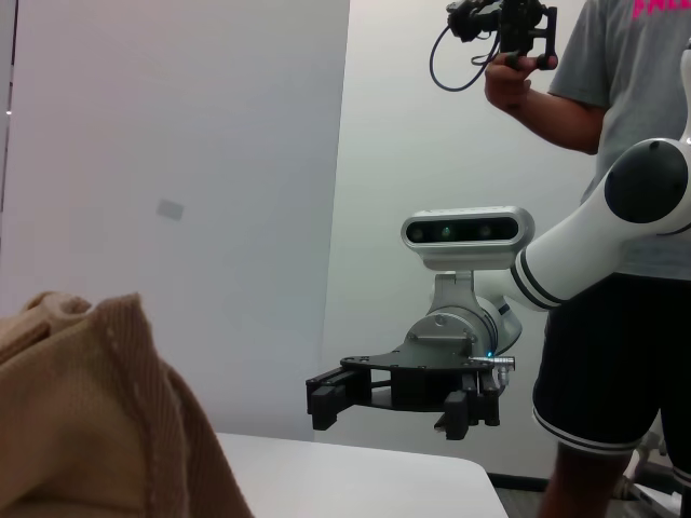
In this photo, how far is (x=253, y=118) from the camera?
33.62 inches

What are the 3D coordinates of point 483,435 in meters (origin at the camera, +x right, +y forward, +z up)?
(0.467, 2.129, -0.561)

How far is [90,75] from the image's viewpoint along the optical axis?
2.744 ft

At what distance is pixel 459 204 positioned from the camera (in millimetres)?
2235

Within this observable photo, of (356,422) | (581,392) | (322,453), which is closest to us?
(322,453)

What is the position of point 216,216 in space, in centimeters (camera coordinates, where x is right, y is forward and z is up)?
(-15.9, 85.7, 5.9)

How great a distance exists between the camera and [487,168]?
2.244m

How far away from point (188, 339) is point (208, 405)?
0.091 meters

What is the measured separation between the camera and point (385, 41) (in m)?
2.202

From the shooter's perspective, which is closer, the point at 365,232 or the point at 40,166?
the point at 40,166

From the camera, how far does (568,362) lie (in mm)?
966

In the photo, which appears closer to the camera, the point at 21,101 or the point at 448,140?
the point at 21,101

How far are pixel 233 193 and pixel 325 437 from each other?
137.6 centimetres

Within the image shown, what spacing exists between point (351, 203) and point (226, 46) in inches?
54.11

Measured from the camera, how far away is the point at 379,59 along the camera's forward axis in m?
2.200

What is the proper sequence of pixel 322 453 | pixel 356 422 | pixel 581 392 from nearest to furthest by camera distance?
pixel 322 453 → pixel 581 392 → pixel 356 422

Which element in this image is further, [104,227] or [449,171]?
[449,171]

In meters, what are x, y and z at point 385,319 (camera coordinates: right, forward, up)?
(0.161, 2.202, -0.196)

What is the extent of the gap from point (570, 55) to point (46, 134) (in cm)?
75.7

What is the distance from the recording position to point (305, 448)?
2.587 feet

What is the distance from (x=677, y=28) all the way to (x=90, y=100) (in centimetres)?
73.5

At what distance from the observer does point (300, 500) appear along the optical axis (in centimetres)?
64.4

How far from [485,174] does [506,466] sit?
0.969 m
